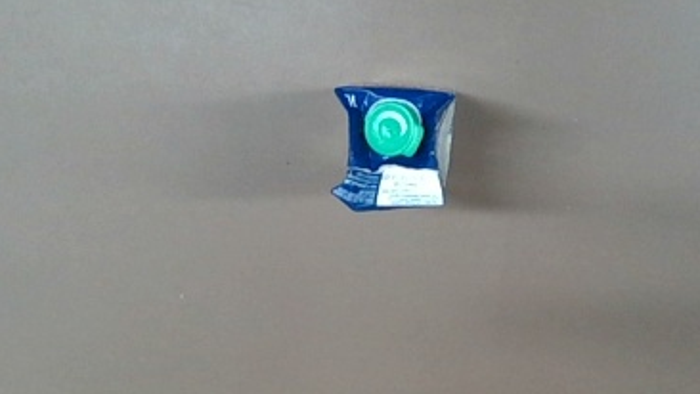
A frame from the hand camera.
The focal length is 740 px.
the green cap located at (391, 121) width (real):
0.033 m
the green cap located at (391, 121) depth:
0.422 m
